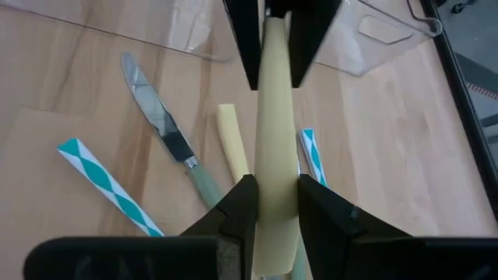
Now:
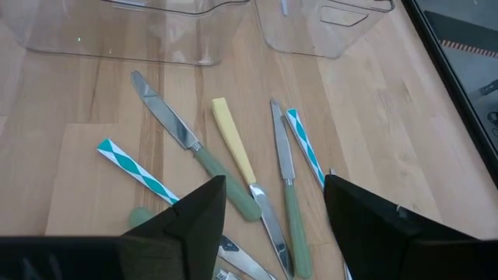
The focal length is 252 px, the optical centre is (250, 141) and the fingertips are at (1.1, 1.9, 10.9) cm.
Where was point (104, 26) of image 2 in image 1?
out of view
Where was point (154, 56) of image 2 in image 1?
[155, 38]
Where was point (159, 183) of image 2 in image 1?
[137, 206]
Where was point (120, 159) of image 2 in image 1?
[89, 168]
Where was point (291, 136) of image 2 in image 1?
[303, 160]
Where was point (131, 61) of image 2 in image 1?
[124, 38]
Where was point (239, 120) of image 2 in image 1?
[246, 133]
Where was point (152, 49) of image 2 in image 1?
[153, 29]
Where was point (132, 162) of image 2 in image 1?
[105, 173]
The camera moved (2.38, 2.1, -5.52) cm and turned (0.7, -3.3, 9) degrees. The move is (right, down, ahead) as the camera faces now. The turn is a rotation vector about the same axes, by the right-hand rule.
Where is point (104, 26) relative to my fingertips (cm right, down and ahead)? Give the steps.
Match in image 1: out of view, so can't triangulate
Estimated depth ≈ 25.8 cm
Right of the camera ≈ -15.1 cm
Down from the camera ≈ -11.9 cm
Offset = (right, down, depth) - fingertips = (-15.1, -11.9, 25.8) - (1.1, 1.9, 10.9) = (-16.2, -13.8, 14.9) cm
Between the fingers? no
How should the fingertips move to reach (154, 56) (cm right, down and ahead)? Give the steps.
Match in image 1: (155, 38)
Lens distortion: small
Corrected for the turn = (155, 38) rotated by (-0.7, 3.3, -9) degrees = (157, 58)
Disparity in x = 157 - 154 = 3 px, too small to triangulate
Estimated depth ≈ 30.4 cm
Right of the camera = (x - centre x) × depth / focal length = (154 - 250) × 30.4 / 252 = -11.6 cm
Down from the camera = (y - centre y) × depth / focal length = (56 - 141) × 30.4 / 252 = -10.3 cm
Offset = (right, down, depth) - fingertips = (-11.6, -10.3, 30.4) - (1.1, 1.9, 10.9) = (-12.7, -12.2, 19.5) cm
Between the fingers? no
